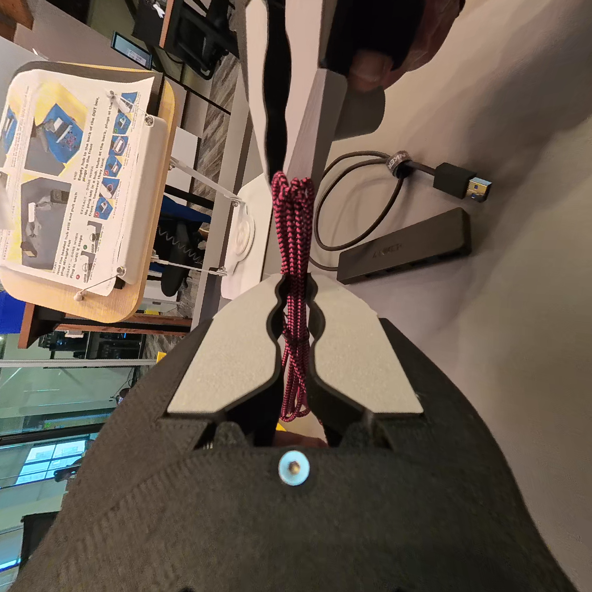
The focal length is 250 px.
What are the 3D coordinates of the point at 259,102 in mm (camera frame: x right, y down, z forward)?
(-20, -103, 133)

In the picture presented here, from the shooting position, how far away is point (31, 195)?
34.8 cm

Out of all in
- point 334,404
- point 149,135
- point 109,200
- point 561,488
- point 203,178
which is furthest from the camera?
point 203,178

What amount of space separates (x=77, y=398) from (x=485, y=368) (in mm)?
6910

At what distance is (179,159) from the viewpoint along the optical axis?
13.759ft

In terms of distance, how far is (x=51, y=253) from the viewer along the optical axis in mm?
343

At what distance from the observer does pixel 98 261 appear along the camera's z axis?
0.329 metres

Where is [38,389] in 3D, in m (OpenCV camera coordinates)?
(-4.839, 1.761, 4.660)

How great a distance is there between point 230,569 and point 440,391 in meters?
0.060

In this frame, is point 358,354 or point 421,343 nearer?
point 358,354

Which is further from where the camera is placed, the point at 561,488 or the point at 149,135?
the point at 149,135

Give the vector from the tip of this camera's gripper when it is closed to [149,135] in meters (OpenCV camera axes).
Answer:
(-0.180, -0.186, 0.161)

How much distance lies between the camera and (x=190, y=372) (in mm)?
73

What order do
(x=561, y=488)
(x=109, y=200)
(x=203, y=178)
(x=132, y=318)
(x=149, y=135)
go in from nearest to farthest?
(x=561, y=488), (x=149, y=135), (x=109, y=200), (x=203, y=178), (x=132, y=318)

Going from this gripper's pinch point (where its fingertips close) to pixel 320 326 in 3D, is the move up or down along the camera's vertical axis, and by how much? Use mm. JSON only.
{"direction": "down", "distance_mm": 22}

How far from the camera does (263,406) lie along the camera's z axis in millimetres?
70

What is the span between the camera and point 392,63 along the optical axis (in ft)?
0.364

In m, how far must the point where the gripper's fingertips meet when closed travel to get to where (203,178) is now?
0.346

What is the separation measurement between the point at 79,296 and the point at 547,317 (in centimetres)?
46.9

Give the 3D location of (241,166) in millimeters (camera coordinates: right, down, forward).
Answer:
(-118, -279, 537)

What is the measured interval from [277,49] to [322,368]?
0.493ft

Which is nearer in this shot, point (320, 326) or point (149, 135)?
point (320, 326)

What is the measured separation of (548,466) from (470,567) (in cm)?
13.4

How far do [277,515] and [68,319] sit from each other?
2113 millimetres

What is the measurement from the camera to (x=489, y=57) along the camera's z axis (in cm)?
16.9

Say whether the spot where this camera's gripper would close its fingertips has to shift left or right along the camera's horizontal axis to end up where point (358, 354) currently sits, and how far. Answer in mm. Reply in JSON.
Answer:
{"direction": "right", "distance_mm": 20}

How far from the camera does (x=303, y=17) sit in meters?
0.097
